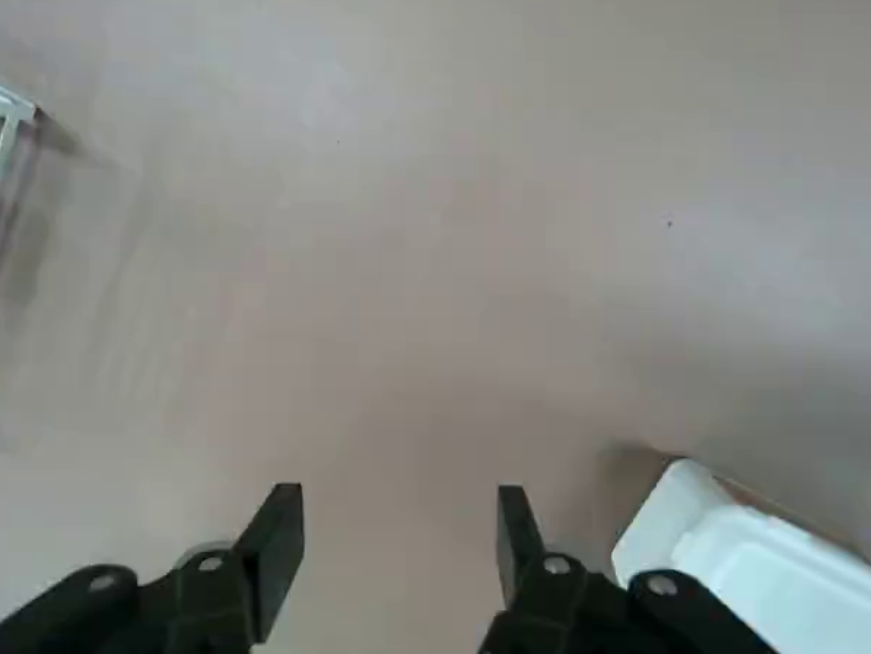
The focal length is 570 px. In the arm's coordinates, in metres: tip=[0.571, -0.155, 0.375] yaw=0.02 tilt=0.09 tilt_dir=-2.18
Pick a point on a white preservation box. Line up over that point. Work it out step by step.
White preservation box: pixel (813, 599)
Spot straight below the gripper: (451, 300)
Gap right in the image ≈ 0.277 m
Gap up in the image ≈ -0.205 m
Image right, in the arm's axes = (cos(yaw), sin(yaw)) = (cos(0.02), sin(0.02)) = (1.000, 0.020)
Image up, in the arm's axes = (-sin(yaw), cos(yaw)) = (-0.020, 1.000)
Move = gap right × image right + gap up × image up = 0.277 × (1.000, 0.020) + (-0.205) × (-0.020, 1.000) = (0.281, -0.199) m
Target = tip + move = (0.571, -0.155) + (0.281, -0.199) = (0.852, -0.354) m
Length of the move = √(0.281² + (-0.199)²) = 0.344 m
Lined up before the move (within 0.02 m)? 0.344 ≥ 0.02, so no
